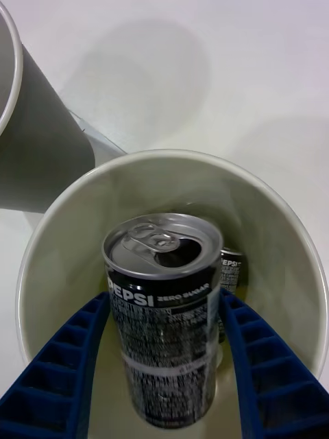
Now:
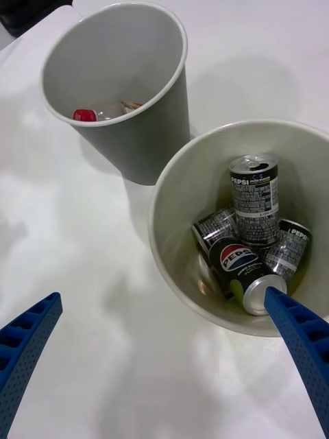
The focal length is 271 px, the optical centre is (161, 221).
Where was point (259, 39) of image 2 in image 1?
out of view
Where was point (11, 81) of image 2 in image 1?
out of view
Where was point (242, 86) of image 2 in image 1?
[139, 64]
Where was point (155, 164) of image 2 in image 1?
[48, 195]
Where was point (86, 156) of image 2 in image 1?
out of view
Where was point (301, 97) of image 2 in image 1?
[209, 70]
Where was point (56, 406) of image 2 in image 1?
out of view
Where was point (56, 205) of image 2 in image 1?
out of view
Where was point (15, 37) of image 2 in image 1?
out of view
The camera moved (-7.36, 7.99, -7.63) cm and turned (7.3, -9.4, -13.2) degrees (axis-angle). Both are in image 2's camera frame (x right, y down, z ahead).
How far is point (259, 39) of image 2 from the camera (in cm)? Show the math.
In image 1: out of view, so can't triangulate
Depth ≈ 57.5 cm
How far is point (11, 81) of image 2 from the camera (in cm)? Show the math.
In image 1: out of view, so can't triangulate
Depth ≈ 72.3 cm
